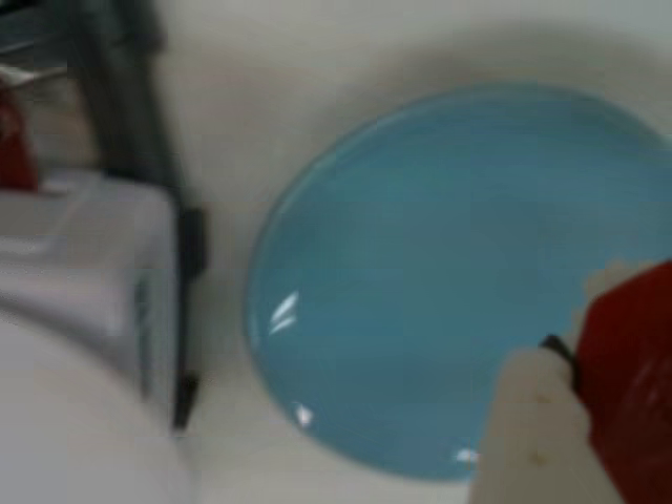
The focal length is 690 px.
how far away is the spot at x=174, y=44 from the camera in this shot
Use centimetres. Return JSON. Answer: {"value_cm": 21.4}
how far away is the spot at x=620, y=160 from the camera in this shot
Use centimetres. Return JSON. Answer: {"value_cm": 22.5}
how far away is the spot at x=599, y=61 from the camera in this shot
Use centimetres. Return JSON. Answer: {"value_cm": 21.8}
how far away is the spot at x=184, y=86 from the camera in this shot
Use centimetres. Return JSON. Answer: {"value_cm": 21.9}
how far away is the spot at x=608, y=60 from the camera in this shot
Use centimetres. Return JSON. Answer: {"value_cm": 21.8}
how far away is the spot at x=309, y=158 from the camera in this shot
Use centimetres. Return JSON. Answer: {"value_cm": 23.2}
